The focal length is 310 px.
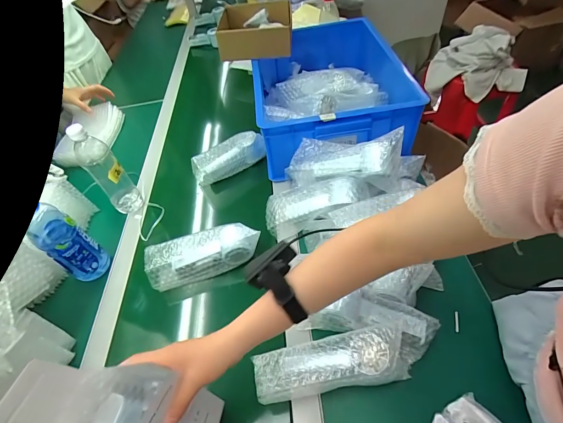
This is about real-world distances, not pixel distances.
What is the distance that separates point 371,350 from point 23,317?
493mm

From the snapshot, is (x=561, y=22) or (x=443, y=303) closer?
(x=443, y=303)

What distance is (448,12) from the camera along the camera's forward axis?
202.4 cm

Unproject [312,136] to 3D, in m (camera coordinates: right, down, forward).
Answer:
(0.063, -0.152, 0.633)

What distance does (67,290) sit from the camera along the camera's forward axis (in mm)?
629

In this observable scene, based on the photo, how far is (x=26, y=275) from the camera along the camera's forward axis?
45.2 cm

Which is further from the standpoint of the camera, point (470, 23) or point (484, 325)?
point (470, 23)

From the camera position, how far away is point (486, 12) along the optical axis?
6.526ft

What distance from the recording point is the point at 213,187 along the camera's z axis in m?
0.787

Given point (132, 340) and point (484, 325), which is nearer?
point (484, 325)

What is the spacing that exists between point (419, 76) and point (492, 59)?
0.345m

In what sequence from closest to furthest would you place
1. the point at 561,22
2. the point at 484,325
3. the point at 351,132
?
1. the point at 484,325
2. the point at 351,132
3. the point at 561,22

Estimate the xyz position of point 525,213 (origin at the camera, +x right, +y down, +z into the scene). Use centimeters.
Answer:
(15.6, 0.1, 20.0)

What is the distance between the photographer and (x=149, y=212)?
74.4 cm

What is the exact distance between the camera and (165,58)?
5.112ft

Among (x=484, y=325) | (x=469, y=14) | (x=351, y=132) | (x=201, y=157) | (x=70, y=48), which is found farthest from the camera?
(x=469, y=14)

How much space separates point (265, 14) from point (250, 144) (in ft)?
1.230

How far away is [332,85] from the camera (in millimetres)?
765

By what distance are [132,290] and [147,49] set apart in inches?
51.40

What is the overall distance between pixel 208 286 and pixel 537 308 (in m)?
0.519

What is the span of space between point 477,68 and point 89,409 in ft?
4.956

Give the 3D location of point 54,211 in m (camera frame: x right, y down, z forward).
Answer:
(-0.394, 0.000, 0.532)

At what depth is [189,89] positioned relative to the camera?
1.444 metres
